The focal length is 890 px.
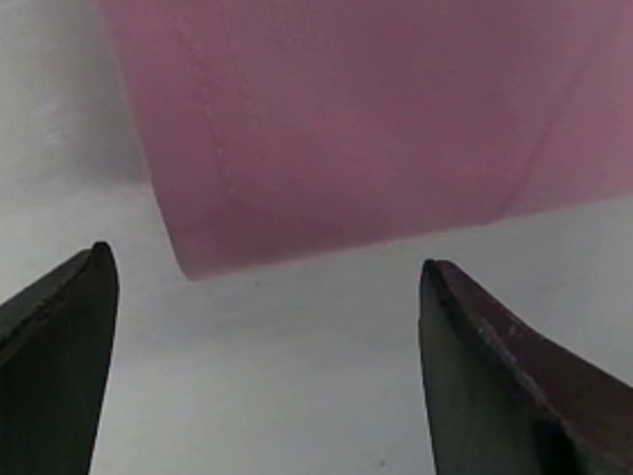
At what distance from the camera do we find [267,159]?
0.166 metres

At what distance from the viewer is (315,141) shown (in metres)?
0.165

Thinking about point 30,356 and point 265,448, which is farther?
point 265,448

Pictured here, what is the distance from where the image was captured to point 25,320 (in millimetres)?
111

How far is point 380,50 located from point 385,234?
0.039 m

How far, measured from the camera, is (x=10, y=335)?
4.09 inches

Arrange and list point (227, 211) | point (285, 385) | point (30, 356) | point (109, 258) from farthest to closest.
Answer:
point (285, 385) → point (227, 211) → point (109, 258) → point (30, 356)

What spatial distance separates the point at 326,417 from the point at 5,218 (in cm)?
8.3

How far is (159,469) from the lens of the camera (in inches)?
8.22

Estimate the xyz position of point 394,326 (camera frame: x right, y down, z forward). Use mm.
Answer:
(17, 19, 191)

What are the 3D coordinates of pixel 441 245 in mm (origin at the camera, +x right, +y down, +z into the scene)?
(25, 1, 180)

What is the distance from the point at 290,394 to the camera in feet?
0.654

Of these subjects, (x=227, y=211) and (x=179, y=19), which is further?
(x=227, y=211)

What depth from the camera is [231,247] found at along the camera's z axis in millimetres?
177

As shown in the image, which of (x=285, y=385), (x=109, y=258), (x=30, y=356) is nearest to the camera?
(x=30, y=356)

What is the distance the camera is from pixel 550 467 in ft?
0.244

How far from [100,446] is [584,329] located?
0.111 meters

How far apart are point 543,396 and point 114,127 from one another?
101 mm

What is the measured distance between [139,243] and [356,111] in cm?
5.1

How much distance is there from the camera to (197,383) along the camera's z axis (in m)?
0.196

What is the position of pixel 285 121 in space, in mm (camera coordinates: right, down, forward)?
(-6, -22, 162)

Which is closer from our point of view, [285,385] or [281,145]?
[281,145]

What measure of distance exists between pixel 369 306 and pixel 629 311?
0.056 m
